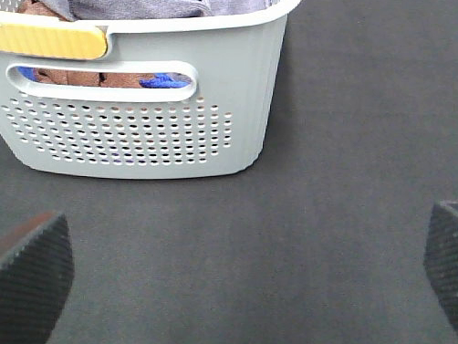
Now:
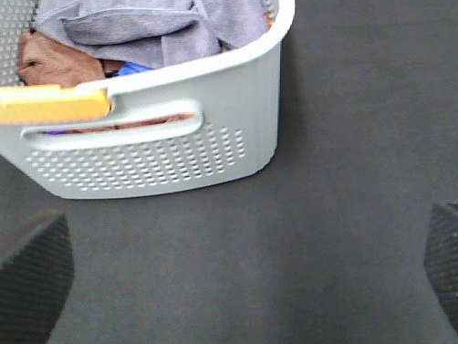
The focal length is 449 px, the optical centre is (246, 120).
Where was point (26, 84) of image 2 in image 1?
hidden
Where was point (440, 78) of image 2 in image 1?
[429, 112]
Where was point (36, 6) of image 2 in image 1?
out of view
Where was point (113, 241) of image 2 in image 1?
[76, 220]
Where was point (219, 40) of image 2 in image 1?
hidden
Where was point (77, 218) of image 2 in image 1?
[42, 192]
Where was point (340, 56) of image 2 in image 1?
[335, 78]
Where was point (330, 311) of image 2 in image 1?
[296, 322]
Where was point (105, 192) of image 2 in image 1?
[78, 167]
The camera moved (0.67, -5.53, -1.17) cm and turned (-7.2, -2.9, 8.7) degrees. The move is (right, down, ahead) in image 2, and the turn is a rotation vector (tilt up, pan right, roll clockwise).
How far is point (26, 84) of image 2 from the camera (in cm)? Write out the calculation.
In image 1: hidden, so can't triangulate
Estimated depth ≈ 44.3 cm
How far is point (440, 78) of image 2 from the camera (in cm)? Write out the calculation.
In image 1: (429, 112)
Lens distortion: small
With the camera's turn undone = (429, 112) rotated by (7.2, 2.9, -8.7) degrees = (451, 24)
Shift in y = 24 - 78 = -54 px
Pixels from centre = 24 - 120 = -96 px
Depth = (focal length * move down - pixels from centre * move ahead) / shift = (449 * (-5.53) - (-96) * (-1.17)) / (-54) = (-2482.97 - 112.32) / (-54) = -2595.29 / (-54) = 48.1 cm
